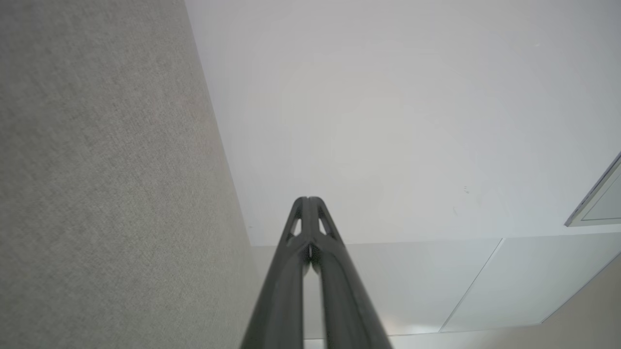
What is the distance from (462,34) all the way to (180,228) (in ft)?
1.798

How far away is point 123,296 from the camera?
174 mm

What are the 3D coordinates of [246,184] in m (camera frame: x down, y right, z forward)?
(0.057, -0.189, 0.704)

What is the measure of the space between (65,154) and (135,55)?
0.110 metres

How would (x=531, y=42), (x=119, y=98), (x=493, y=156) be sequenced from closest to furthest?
(x=119, y=98)
(x=531, y=42)
(x=493, y=156)

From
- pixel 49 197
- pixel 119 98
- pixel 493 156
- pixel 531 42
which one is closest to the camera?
pixel 49 197

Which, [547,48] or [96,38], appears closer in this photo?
[96,38]

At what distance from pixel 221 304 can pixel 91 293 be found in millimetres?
250

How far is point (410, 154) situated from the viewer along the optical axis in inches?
23.35

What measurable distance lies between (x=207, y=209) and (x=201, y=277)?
0.291ft

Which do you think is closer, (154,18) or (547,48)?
(154,18)

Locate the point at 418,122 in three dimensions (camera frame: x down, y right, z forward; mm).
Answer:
(-98, 249, 540)

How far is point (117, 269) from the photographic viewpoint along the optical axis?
17.0 cm

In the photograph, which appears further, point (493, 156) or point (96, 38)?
point (493, 156)

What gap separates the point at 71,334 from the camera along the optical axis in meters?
0.134

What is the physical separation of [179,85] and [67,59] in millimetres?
139

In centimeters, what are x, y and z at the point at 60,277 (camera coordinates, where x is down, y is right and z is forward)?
(6.7, -14.7, 13.0)

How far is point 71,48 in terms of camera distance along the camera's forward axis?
142mm

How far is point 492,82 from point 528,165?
0.272 metres

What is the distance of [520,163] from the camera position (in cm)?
57.4

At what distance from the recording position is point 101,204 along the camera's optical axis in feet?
0.521

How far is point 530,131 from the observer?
524 mm

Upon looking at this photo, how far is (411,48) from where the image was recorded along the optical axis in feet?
1.487
